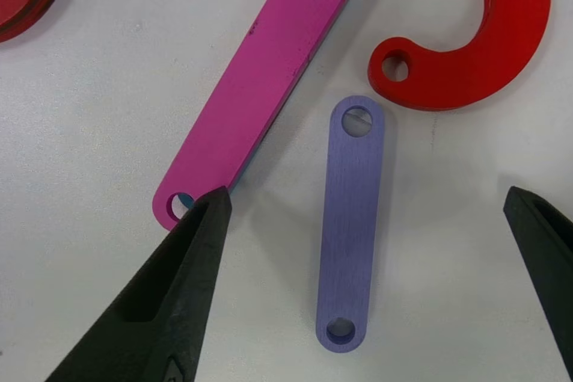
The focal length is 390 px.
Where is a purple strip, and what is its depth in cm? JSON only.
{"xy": [355, 157], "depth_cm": 13.1}
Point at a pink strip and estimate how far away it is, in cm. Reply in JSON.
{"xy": [293, 23], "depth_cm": 11.8}
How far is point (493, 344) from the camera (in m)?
0.144
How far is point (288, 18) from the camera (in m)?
0.118
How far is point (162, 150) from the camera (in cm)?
13.3
